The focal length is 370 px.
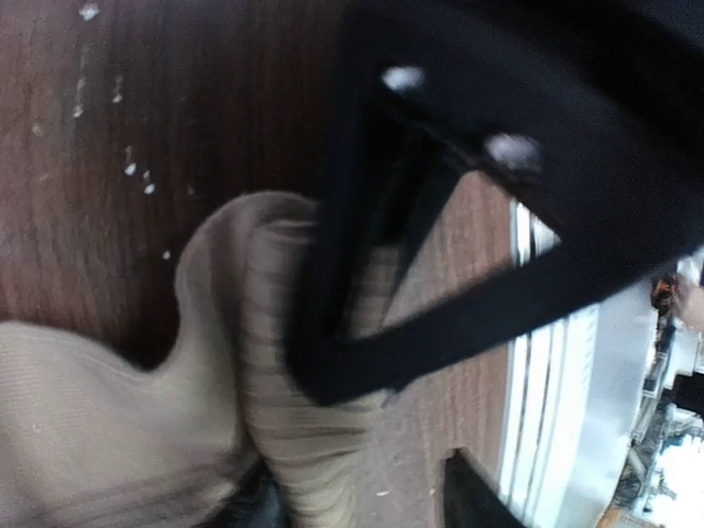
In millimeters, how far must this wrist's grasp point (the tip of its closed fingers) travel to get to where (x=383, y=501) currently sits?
49

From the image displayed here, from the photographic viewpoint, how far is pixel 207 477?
8.2 cm

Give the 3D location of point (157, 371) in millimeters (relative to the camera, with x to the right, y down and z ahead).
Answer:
(-47, 22, 75)

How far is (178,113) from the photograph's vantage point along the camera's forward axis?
7.1 cm

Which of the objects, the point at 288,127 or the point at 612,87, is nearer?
the point at 612,87

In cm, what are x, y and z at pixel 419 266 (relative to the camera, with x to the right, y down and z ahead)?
(1.9, -0.3, 12.2)

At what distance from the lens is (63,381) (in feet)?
0.199

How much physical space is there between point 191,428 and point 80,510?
0.040 metres

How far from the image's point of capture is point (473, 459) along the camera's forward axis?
163 mm

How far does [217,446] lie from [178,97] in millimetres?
85

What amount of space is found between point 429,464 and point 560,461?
0.618ft

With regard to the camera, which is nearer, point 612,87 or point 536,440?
point 612,87

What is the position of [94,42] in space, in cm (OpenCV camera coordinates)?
(-5.9, -5.1, 5.6)

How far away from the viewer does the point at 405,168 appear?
6.8 cm

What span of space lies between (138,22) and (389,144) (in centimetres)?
6.6

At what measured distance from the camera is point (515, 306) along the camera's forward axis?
0.039 m

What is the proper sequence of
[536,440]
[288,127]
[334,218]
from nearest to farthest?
[334,218] < [288,127] < [536,440]

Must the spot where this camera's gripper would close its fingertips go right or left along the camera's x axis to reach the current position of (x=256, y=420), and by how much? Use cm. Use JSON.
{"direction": "left", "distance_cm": 2.6}

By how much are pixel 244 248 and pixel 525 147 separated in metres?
0.065

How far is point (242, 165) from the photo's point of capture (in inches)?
3.25

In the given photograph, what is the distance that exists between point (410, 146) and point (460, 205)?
0.072 meters

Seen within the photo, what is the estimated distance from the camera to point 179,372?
0.077m

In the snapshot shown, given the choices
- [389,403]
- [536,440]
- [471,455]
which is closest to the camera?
[389,403]

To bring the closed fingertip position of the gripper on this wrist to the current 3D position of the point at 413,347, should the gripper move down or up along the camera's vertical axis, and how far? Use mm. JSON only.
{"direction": "up", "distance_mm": 42}

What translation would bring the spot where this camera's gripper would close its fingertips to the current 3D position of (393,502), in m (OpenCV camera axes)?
(0.012, 0.038, 0.037)

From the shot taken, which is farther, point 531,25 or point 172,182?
point 172,182

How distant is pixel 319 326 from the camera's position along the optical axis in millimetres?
70
